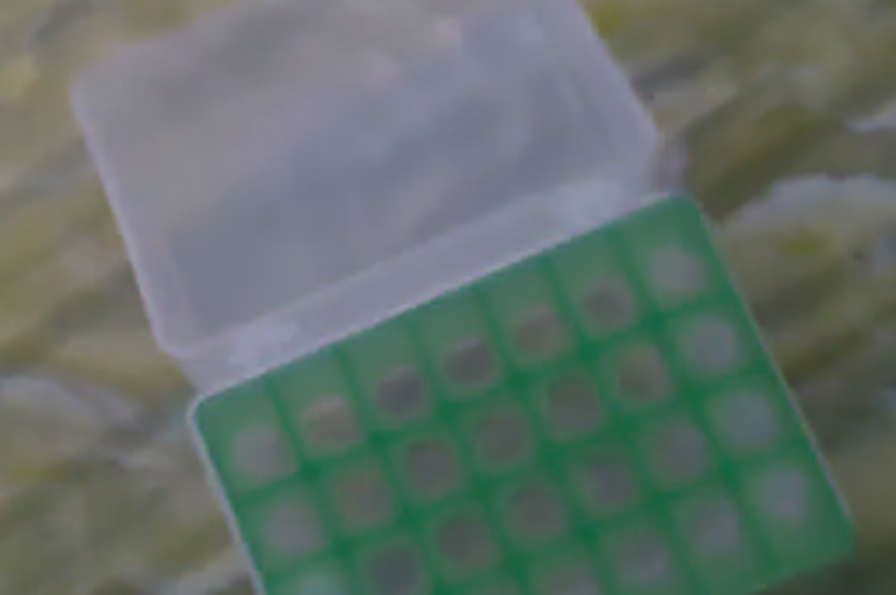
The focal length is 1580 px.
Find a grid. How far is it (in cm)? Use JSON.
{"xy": [523, 467], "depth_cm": 34.6}
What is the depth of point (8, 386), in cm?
47.9
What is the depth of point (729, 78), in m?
0.48
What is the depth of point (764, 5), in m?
0.48
